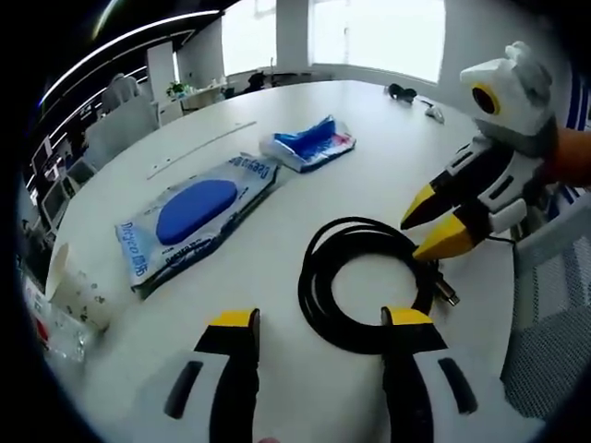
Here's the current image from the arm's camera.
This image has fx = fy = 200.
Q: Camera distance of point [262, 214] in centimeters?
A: 19.8
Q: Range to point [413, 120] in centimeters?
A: 48.7
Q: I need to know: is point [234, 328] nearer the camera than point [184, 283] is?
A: yes
